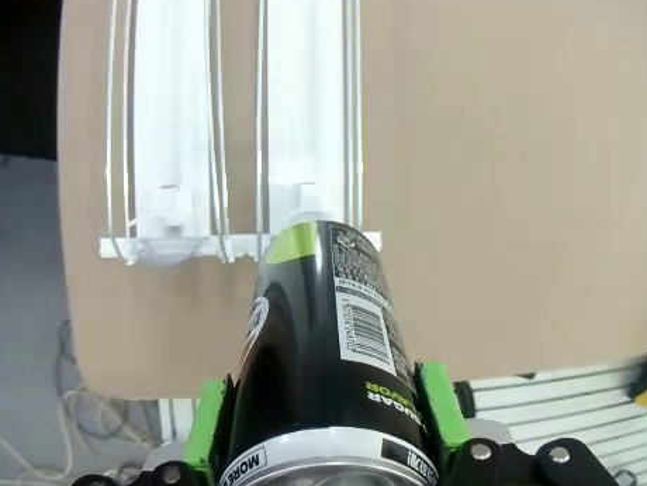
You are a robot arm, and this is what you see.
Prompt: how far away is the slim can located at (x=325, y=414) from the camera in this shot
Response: 10.7 centimeters

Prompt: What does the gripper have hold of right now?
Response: It is holding a black can with a barcode on its side.

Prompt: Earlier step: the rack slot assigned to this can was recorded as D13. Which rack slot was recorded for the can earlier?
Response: Slot D13

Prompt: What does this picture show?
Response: It shows a gripper holding a dark drink can in front of a white two-lane rack on a tan table.

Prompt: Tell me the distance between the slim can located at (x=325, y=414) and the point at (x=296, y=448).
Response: 1.1 centimeters

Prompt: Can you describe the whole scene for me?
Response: A gripper with green-lined jaws holds a mostly black can over a tan tabletop. Ahead of it are two white lanes side by side, with thin rails along their edges and a white bar across the near end. Cables lie on the grey floor at the lower left, and a white slatted surface is visible at the lower right.

